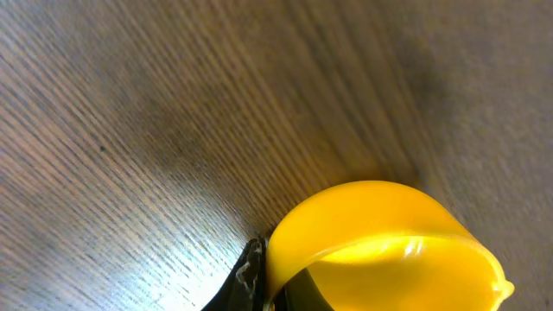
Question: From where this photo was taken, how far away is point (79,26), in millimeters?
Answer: That's 70 mm.

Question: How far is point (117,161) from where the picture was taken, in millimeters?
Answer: 83 mm from the camera.

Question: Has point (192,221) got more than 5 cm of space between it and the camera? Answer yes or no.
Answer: yes

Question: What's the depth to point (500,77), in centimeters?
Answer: Around 9.9 cm.

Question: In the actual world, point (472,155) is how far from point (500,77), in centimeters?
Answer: approx 2.9 cm

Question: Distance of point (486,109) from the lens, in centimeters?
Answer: I'd say 10.2 cm.

